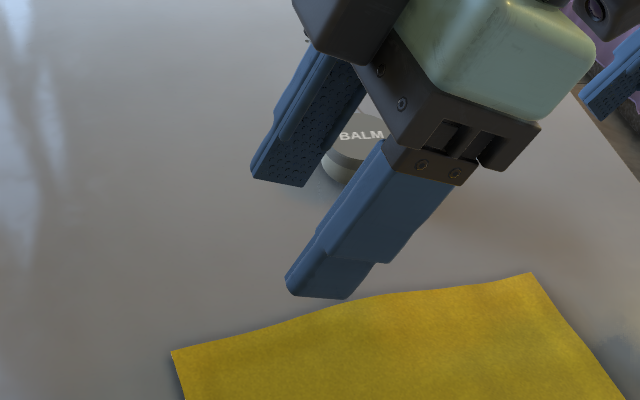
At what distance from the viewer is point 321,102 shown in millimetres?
258

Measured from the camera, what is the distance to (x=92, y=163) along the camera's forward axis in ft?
1.478

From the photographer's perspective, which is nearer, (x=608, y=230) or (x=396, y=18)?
(x=396, y=18)

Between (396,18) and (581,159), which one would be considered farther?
(581,159)

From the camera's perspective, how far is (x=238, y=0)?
640 mm

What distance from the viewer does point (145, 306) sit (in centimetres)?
37.0

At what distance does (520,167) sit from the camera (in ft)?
1.623

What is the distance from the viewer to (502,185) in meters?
0.477

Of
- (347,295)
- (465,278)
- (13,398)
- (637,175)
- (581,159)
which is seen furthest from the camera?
(637,175)

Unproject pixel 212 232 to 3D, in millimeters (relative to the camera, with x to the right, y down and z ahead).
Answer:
(-75, 23, 415)

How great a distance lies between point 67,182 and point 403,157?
1.064 feet

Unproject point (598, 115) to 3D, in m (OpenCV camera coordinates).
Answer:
(0.165, -0.050, 0.354)

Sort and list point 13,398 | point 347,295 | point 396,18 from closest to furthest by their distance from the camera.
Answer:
point 396,18
point 347,295
point 13,398

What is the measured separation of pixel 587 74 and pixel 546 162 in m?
1.416

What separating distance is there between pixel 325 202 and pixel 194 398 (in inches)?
6.91

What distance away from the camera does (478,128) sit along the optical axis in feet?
0.600

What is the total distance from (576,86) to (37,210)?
161.3 centimetres

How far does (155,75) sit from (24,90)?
10.8 centimetres

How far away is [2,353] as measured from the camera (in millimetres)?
339

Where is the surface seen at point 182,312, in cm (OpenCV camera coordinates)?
(-8.5, 6.9, 36.9)

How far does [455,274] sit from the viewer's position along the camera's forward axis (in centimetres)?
41.0

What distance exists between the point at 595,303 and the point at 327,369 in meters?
0.193

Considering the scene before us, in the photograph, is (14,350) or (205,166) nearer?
(14,350)
